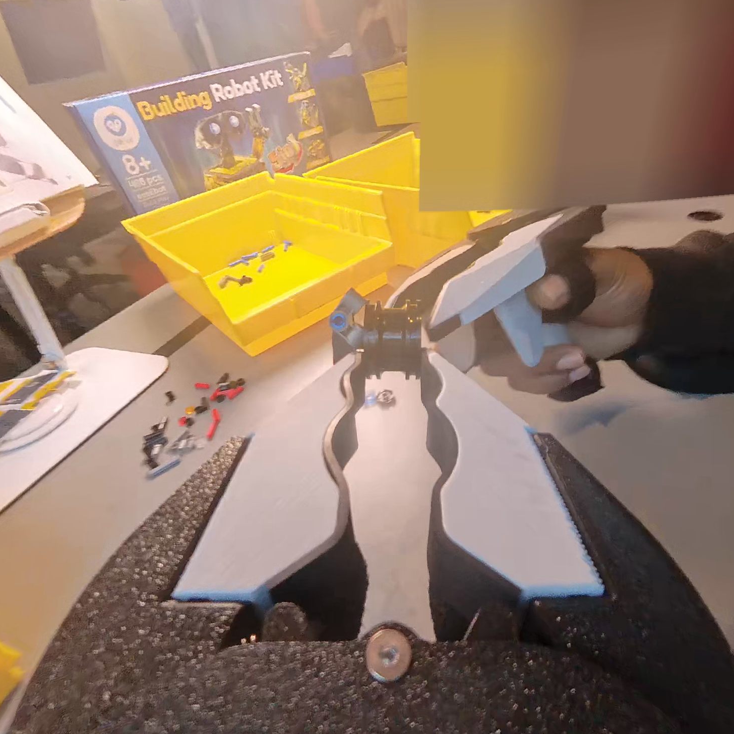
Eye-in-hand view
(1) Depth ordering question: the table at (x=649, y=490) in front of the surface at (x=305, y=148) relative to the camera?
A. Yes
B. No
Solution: A
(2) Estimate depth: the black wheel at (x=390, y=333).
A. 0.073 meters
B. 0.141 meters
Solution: B
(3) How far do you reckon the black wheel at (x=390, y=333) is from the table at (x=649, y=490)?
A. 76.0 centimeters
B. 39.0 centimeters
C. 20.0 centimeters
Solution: C
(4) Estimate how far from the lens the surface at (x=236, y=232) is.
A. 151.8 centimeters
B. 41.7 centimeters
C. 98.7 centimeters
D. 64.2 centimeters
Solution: D
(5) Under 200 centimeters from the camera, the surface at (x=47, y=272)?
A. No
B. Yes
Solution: A
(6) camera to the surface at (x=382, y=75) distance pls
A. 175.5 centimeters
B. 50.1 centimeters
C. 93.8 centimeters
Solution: C
